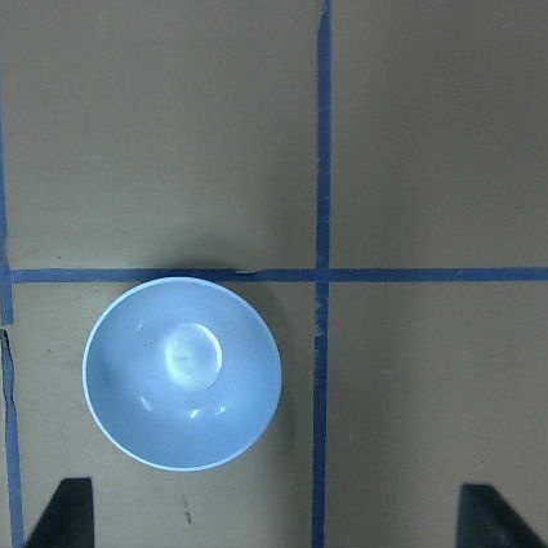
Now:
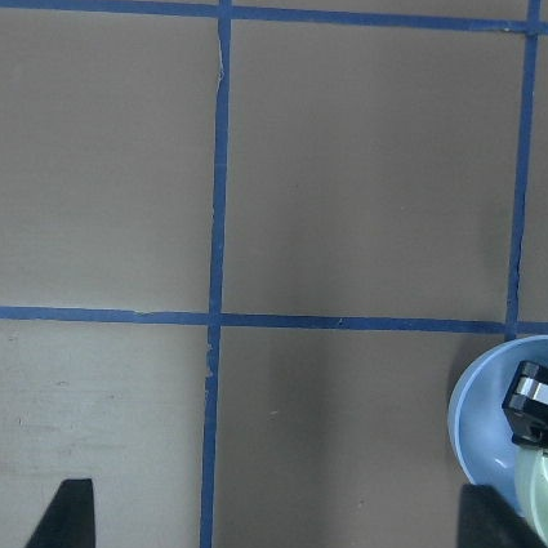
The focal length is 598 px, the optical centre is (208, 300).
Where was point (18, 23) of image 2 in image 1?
out of view
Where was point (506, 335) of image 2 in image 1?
out of view
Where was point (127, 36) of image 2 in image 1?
out of view
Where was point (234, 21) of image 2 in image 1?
out of view
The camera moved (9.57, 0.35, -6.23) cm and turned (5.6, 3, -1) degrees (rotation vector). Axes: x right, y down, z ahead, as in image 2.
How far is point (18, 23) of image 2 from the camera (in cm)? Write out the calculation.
In image 1: out of view, so can't triangulate
Estimated depth ≈ 45.6 cm
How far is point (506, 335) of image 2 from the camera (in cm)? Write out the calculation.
In image 1: out of view, so can't triangulate
Estimated depth ≈ 48.4 cm
